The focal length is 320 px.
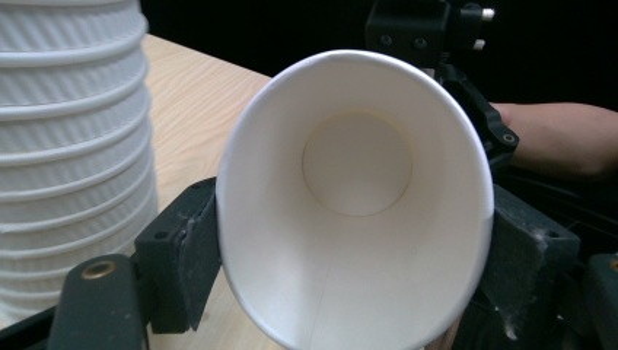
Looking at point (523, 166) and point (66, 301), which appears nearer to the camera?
point (66, 301)

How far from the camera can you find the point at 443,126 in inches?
3.23

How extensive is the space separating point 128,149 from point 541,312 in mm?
138

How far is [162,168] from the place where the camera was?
30.4cm

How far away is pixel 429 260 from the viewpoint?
0.301ft

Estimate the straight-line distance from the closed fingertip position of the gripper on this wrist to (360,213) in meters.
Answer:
0.025

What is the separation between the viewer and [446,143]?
0.280 feet

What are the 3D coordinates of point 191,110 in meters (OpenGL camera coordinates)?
(-0.148, 0.082, -0.396)

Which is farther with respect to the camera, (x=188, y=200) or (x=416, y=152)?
(x=416, y=152)

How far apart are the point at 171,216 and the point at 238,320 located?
0.526 ft

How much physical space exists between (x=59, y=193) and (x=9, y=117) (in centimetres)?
3.0

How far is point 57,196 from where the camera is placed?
0.107m

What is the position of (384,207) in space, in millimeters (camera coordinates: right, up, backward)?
(31, -13, -130)

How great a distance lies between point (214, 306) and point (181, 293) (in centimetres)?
16.1

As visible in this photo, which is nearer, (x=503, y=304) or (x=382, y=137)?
(x=503, y=304)

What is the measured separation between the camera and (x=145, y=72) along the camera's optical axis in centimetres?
11.9

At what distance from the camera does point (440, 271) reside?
86 mm

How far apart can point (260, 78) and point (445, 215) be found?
0.480m

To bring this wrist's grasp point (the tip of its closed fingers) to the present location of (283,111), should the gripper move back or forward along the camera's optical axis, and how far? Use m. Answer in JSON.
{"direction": "back", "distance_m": 0.023}

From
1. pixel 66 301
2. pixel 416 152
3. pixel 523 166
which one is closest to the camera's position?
pixel 66 301

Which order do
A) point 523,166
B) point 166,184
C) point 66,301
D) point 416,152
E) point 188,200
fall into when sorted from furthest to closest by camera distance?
point 523,166 > point 166,184 > point 416,152 > point 188,200 > point 66,301

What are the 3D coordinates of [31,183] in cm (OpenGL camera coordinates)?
(-8.9, -0.2, -10.1)

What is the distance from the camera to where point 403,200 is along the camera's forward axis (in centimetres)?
12.4

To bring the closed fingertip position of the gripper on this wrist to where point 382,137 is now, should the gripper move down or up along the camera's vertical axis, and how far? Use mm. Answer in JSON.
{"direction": "up", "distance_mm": 21}

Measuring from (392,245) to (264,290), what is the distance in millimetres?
46

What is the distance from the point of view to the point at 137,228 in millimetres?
150

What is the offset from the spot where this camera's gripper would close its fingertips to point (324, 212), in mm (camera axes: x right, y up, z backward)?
(-3, -8, -18)
